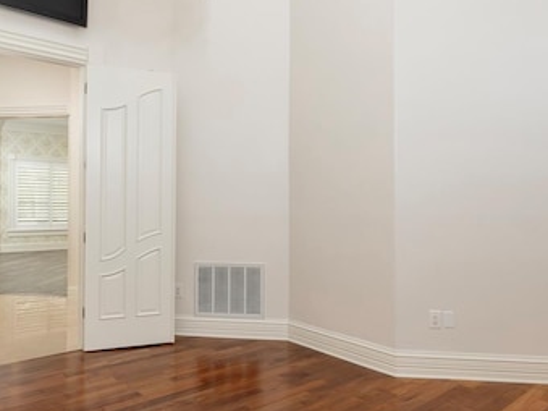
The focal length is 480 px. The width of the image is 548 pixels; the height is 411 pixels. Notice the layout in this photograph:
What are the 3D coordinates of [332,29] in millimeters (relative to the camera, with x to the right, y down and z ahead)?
(466, -1459, 4084)

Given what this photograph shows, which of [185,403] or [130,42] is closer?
[185,403]

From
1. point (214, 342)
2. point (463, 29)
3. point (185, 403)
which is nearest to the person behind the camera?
point (185, 403)

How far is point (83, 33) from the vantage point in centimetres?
403

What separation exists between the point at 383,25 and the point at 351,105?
0.63m

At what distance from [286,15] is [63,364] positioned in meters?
3.54

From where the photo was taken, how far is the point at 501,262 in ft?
11.7

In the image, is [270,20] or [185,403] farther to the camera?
[270,20]

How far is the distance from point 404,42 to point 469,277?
5.78ft

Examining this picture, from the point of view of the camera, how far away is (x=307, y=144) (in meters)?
4.28

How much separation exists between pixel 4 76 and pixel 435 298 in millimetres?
5765

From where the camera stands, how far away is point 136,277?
4102 mm

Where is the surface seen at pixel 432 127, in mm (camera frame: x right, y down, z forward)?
(1128, -568, 3623)

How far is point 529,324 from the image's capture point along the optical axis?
140 inches

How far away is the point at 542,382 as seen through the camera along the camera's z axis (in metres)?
3.53

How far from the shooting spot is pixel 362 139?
3.84 m

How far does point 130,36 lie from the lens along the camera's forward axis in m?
4.33

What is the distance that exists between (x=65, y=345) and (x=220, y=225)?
1.73m

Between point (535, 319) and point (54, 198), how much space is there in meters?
10.9

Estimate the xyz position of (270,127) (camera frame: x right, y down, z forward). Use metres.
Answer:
(-0.05, -0.72, 4.48)

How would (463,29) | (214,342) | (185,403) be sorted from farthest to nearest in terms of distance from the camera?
1. (214,342)
2. (463,29)
3. (185,403)

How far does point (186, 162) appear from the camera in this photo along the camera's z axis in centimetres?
452

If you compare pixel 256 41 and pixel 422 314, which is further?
pixel 256 41
